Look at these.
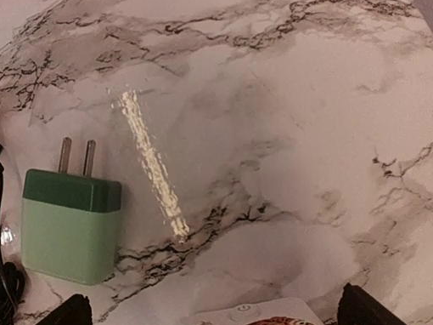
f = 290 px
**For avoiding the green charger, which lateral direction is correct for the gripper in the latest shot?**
Right.

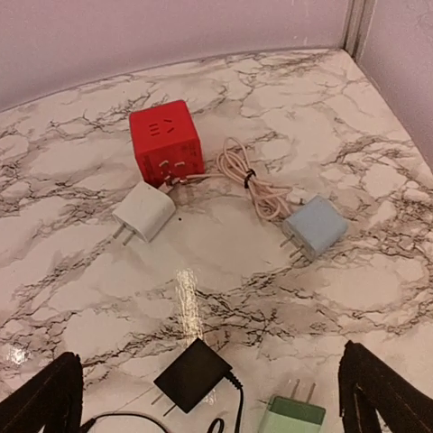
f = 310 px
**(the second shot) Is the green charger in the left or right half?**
Right.

